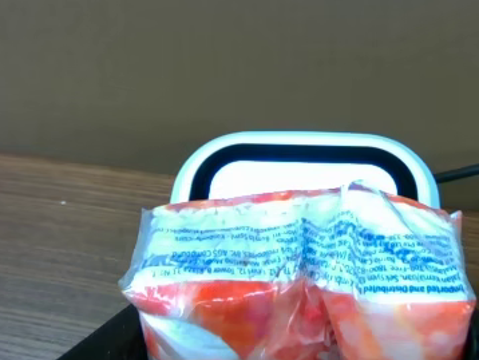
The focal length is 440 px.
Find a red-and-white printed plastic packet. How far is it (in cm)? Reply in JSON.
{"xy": [297, 288], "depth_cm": 6.7}
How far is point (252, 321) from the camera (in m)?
0.07
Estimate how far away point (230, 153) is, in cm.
15.4
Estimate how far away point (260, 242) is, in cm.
7.2
